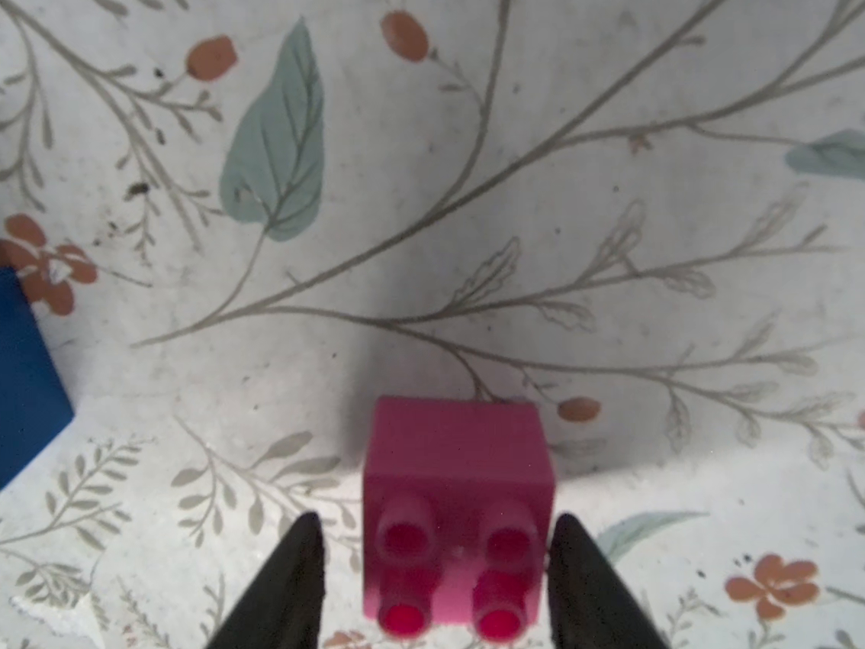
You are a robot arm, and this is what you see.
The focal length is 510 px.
Give me the in-plane correction for aiming the gripper at the pink brick at <458, 474>. Round it.

right by 0.00 meters, then up by 0.02 meters

